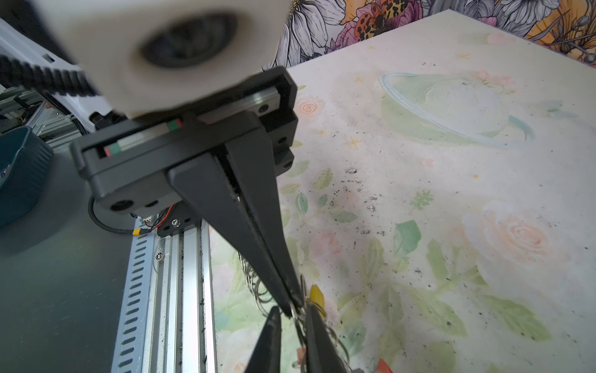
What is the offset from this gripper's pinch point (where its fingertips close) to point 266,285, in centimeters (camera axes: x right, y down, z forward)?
(-1.1, -1.3, 0.2)

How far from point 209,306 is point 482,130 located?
47.8 centimetres

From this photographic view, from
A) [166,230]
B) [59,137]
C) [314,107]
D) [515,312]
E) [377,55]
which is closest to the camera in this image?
[515,312]

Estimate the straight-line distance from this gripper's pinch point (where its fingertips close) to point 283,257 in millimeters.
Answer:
24

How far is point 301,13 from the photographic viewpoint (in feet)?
1.703

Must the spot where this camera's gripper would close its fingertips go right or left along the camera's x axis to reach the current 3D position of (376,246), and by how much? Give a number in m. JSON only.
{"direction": "right", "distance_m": 0.110}

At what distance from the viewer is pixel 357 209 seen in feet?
0.988

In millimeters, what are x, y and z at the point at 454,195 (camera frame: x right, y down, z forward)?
(223, -2, 286)

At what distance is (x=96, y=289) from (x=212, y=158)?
0.368 m

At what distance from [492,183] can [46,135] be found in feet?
3.402

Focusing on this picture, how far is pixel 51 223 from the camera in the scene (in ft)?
1.322

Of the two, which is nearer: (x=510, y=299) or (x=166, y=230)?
(x=510, y=299)

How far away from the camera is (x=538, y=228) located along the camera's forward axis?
0.247m

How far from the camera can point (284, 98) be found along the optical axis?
11.6 cm

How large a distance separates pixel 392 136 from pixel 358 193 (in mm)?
128

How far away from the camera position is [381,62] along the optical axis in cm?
48.4

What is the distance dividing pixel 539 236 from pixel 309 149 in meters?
0.317

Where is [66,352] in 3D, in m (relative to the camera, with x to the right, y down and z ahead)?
(-0.295, 0.189, 0.271)

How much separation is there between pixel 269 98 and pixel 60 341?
41.5cm

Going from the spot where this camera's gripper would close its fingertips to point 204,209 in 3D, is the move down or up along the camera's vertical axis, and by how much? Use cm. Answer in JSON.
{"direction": "up", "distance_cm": 4.5}

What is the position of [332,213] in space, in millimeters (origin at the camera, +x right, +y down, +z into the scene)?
(59, 22, 306)

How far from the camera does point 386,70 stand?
465 millimetres

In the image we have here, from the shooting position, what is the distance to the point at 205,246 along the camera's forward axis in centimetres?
31.7

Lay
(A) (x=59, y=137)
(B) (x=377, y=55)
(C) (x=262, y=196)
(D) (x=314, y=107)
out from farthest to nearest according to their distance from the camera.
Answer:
(A) (x=59, y=137) → (B) (x=377, y=55) → (D) (x=314, y=107) → (C) (x=262, y=196)

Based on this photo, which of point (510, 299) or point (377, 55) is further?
point (377, 55)

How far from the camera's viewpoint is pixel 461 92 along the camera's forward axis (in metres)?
0.388

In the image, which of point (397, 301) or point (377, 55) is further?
point (377, 55)
